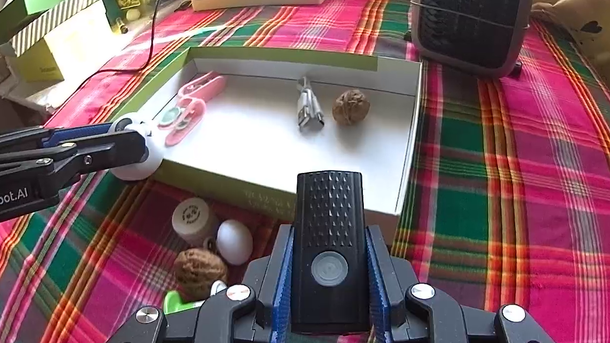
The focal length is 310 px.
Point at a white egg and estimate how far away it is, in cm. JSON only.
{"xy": [234, 241], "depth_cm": 15.4}
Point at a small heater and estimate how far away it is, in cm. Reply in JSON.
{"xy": [471, 8], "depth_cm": 23.1}
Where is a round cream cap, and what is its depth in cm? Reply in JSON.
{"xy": [190, 217], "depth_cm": 16.9}
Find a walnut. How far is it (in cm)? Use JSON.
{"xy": [199, 271], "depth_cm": 13.9}
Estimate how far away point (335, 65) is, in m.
0.26
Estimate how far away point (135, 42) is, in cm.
41.9
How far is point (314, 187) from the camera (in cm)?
12.1
